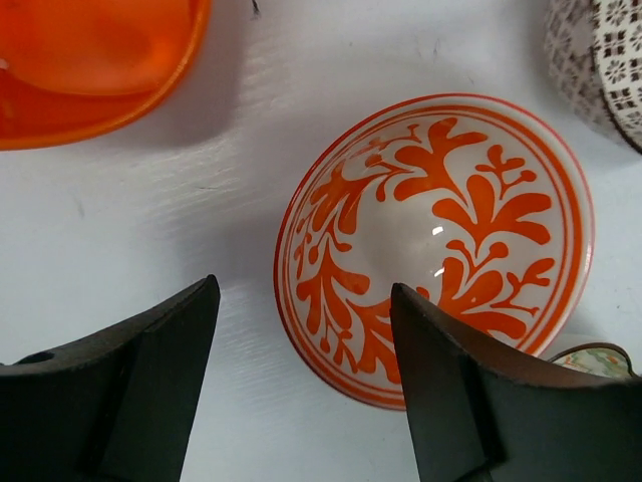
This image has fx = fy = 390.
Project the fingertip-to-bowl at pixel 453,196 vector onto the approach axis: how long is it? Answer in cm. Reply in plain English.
About 4.3 cm.

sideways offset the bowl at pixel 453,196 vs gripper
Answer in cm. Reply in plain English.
Just about 6.3 cm to the right.

